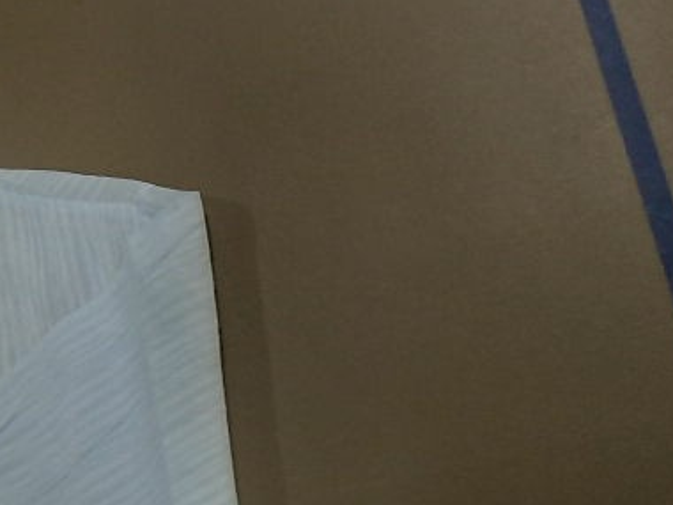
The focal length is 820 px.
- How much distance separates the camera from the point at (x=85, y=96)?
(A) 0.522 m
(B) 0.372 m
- (B)
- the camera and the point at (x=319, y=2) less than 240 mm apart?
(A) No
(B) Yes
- (A)
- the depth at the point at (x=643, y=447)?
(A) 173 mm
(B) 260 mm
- (B)
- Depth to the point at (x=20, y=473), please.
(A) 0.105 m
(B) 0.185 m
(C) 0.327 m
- (C)
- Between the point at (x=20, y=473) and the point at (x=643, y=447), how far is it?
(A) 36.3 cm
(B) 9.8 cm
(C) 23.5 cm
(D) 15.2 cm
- (C)
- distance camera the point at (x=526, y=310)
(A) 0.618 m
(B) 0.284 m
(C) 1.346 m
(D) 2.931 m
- (B)
